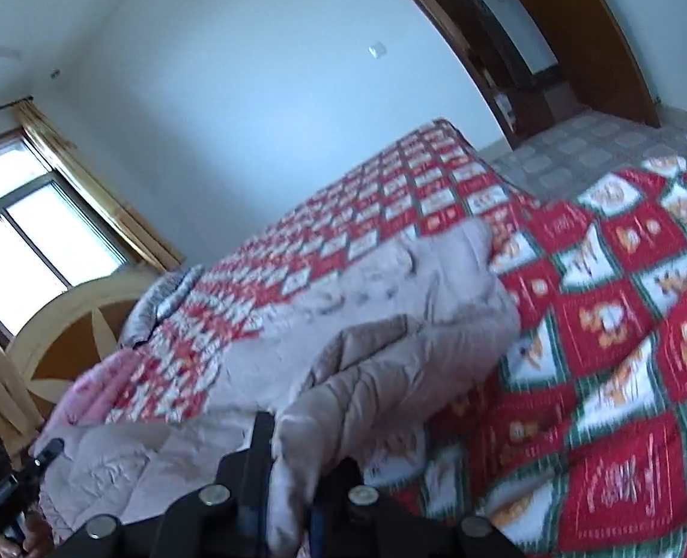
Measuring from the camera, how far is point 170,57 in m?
1.948

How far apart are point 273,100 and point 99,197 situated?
4.224 feet

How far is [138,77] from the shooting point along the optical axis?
6.573 ft

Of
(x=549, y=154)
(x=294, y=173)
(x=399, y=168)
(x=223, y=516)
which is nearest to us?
(x=223, y=516)

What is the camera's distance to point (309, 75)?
6.603ft

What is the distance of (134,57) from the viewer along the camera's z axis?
1923 millimetres

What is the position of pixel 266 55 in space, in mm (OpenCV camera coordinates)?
(-405, -1421, 1957)

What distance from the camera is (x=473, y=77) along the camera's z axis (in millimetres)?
1921

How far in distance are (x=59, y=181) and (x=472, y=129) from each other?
2.797 m

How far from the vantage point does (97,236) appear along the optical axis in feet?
6.831

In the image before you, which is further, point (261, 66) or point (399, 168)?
point (261, 66)

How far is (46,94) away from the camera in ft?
6.413

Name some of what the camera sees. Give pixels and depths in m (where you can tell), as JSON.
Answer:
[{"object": "curtained window", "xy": [11, 238]}, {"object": "headboard", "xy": [71, 353], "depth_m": 1.339}]

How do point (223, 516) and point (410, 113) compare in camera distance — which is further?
point (410, 113)

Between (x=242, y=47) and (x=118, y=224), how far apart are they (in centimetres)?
139.9

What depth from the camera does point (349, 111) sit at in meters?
2.108

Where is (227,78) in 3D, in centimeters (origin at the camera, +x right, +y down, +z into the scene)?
(-67.6, -132.3, 203.5)

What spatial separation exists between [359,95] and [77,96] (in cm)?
211.3
